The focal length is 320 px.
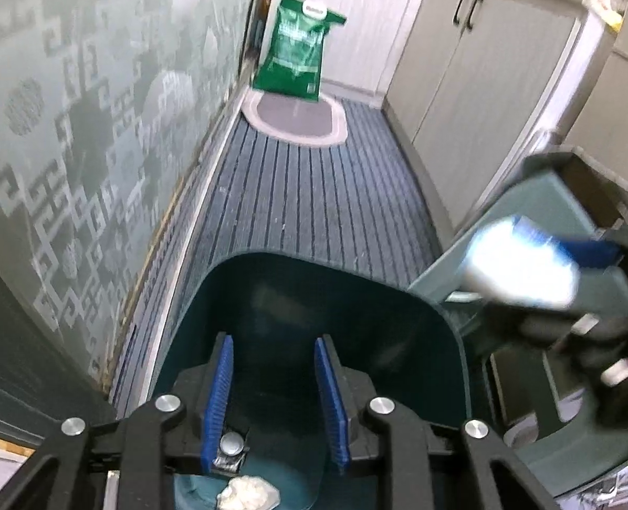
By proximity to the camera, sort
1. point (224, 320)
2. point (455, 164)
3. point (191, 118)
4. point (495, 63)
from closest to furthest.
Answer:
point (224, 320) < point (191, 118) < point (495, 63) < point (455, 164)

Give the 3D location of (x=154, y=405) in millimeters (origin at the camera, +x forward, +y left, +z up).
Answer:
(71, 41, -40)

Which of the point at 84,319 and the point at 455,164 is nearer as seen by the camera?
the point at 84,319

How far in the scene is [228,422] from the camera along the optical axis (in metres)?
0.39

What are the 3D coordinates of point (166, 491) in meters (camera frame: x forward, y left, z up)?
(0.047, 0.028, -0.048)

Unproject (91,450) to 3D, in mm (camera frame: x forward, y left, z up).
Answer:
(54, 53, -48)

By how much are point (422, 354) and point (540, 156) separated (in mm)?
212

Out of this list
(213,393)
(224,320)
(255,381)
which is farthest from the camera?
(255,381)

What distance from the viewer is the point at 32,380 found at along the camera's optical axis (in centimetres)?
11.6

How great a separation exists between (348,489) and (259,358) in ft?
0.66

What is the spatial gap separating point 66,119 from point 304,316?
0.838ft

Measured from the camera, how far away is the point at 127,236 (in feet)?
0.95

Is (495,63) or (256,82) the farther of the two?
(256,82)

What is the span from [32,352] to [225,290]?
16.0 centimetres

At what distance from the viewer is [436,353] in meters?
0.27

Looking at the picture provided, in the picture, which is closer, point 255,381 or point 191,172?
point 255,381

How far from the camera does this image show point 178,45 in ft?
0.93

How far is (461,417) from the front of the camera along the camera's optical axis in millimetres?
207

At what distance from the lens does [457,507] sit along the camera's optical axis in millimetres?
53

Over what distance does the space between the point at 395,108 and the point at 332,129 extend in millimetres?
357

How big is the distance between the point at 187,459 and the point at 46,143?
0.17m

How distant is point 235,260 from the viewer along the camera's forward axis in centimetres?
24.3

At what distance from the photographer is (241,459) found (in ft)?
1.16
